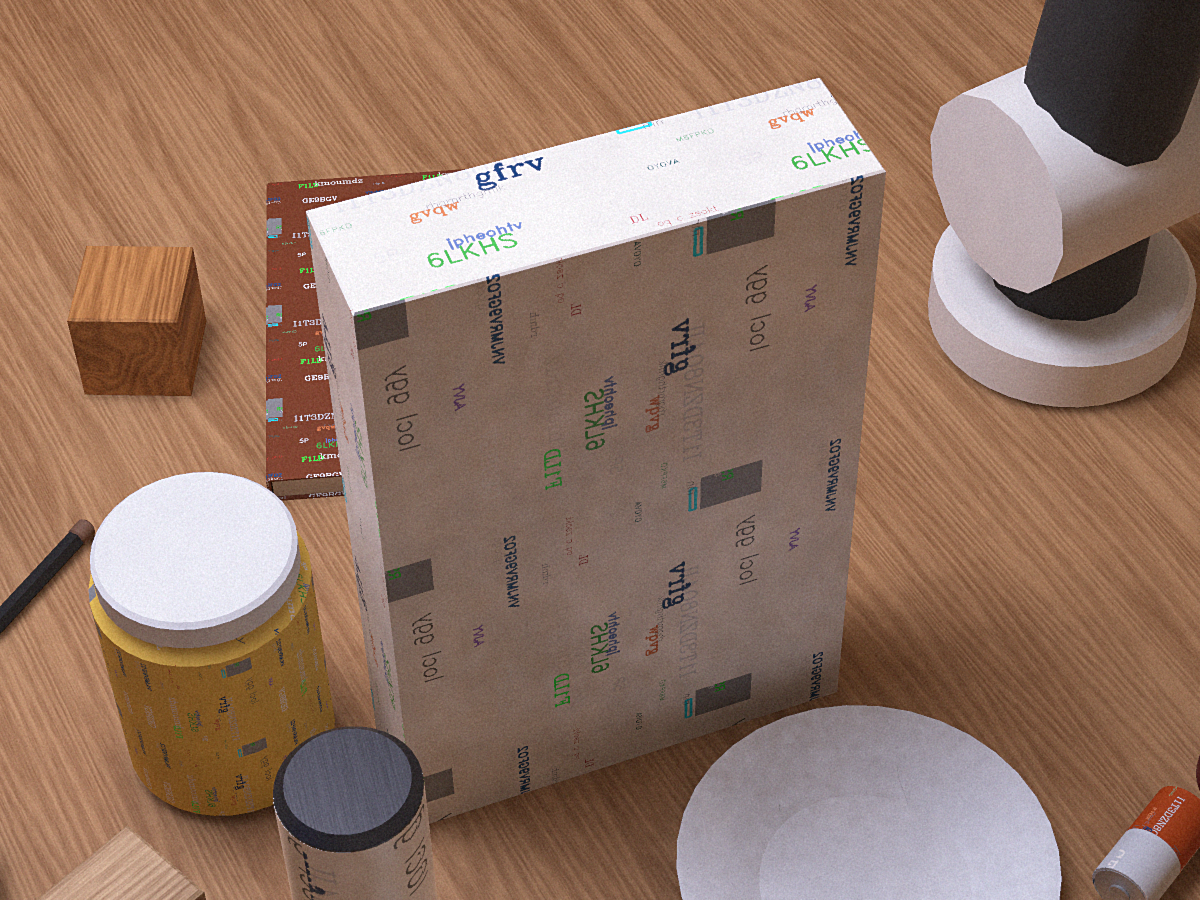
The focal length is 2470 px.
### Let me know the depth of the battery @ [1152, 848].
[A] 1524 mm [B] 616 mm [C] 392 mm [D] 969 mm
D

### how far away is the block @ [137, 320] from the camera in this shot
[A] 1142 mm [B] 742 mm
A

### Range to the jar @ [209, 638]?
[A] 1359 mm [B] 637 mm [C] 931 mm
C

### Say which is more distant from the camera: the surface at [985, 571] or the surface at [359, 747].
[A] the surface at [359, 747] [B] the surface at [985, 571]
B

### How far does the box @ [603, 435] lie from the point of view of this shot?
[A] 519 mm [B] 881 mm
B

